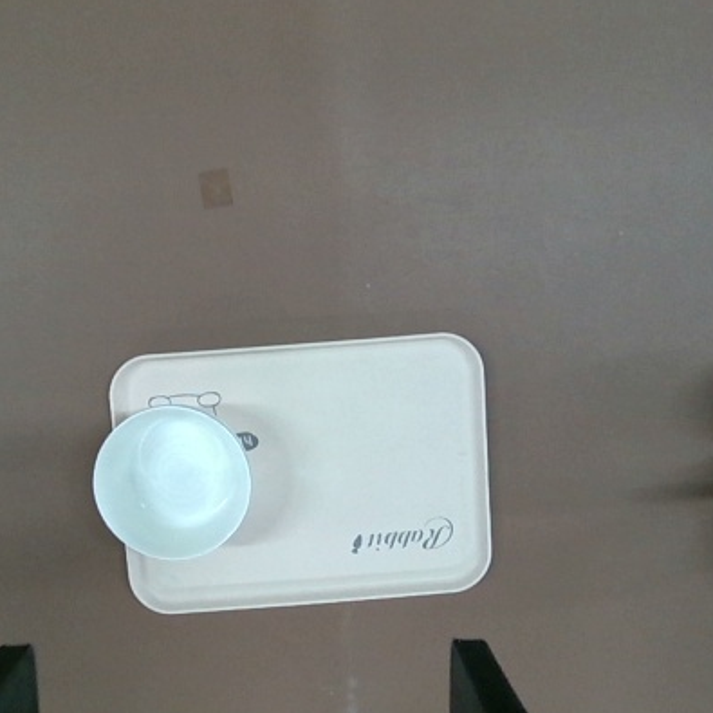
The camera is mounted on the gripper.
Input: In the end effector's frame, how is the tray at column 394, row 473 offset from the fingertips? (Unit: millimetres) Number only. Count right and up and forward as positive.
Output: [+96, -44, +419]
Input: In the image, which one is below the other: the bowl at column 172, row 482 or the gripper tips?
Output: the gripper tips
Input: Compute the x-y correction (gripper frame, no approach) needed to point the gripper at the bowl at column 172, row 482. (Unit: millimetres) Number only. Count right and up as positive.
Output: [-87, -48]
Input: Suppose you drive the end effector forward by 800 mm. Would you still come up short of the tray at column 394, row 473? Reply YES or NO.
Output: NO
